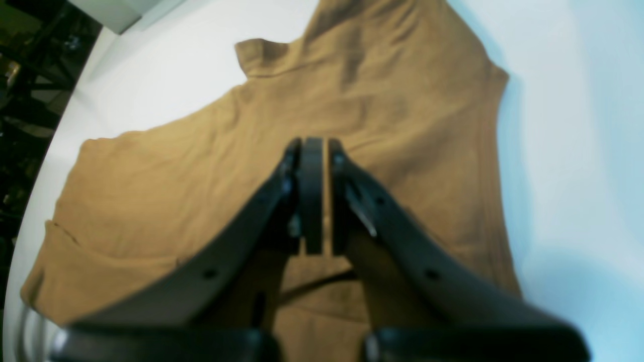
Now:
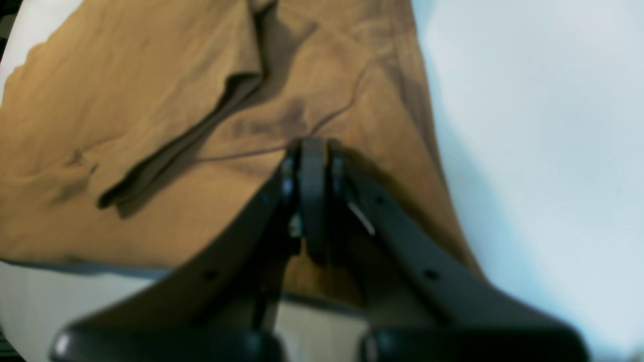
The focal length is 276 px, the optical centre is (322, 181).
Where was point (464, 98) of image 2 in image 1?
out of view
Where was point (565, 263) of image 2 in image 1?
out of view
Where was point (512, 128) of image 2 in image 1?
out of view
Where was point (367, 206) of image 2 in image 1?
on the gripper
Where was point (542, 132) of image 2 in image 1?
out of view
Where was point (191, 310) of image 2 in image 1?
on the gripper
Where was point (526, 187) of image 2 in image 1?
out of view
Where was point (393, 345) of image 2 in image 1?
on the gripper
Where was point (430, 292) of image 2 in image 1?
on the gripper
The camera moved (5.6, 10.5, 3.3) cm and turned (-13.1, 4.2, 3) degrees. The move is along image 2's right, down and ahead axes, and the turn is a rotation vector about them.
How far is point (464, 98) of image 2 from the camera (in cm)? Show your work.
In image 1: out of view, so can't triangulate
Depth by eye ~ 11.4 cm
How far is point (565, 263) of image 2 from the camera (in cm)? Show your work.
In image 1: out of view, so can't triangulate
Depth by eye ~ 9.4 cm
